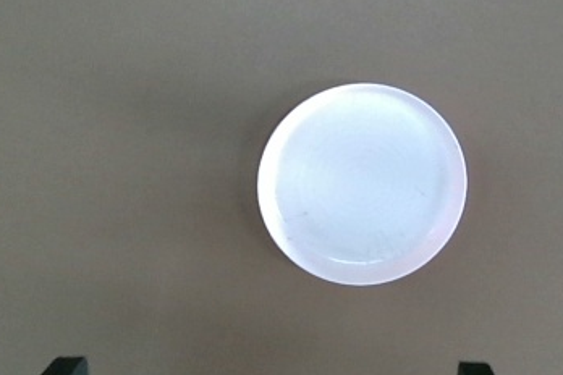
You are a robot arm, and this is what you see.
Prompt: Not the length, the width: how wide is the white plate? Round it.
Response: 7 inches or so.

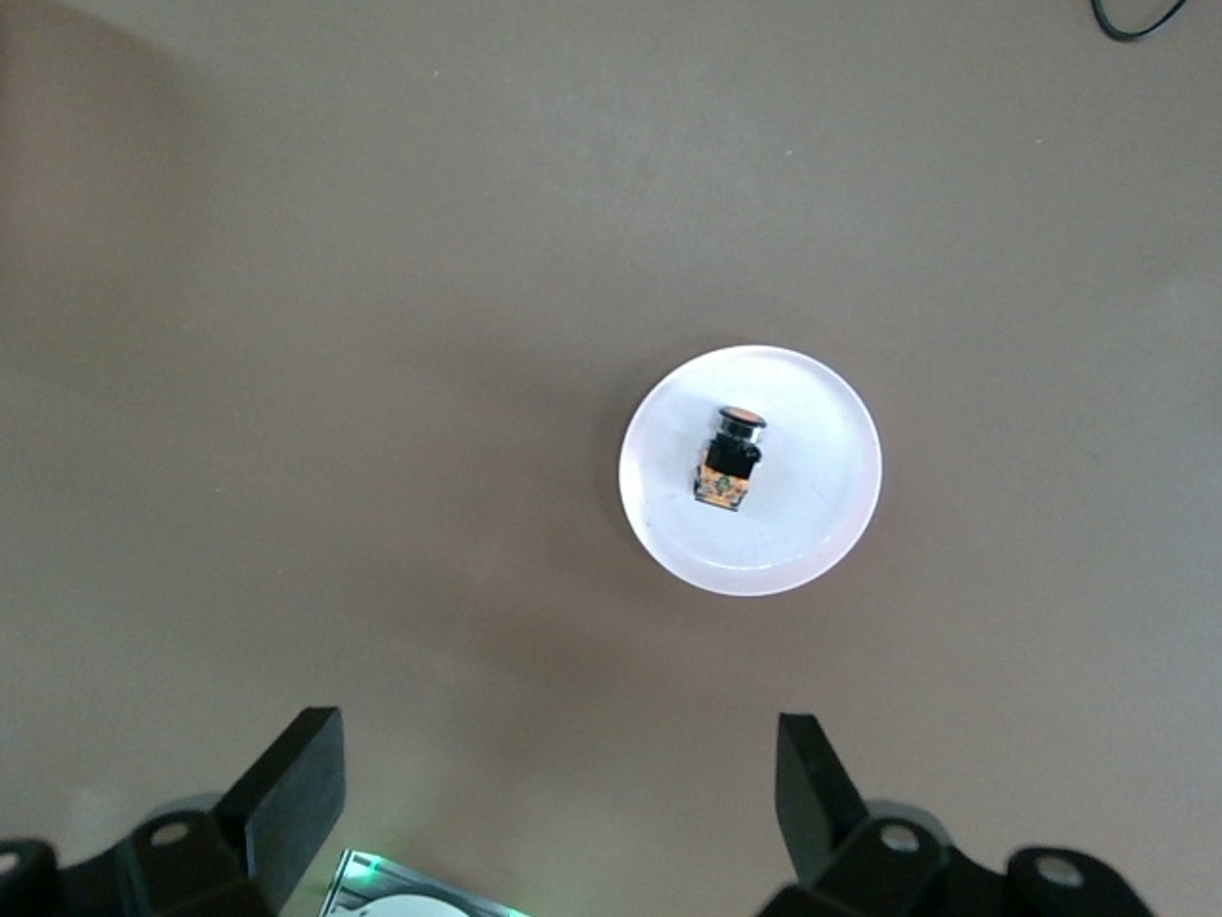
Prompt: Not the length, the width: how wide is the plate at (804, 514)? Round it.
Response: 7 inches or so.

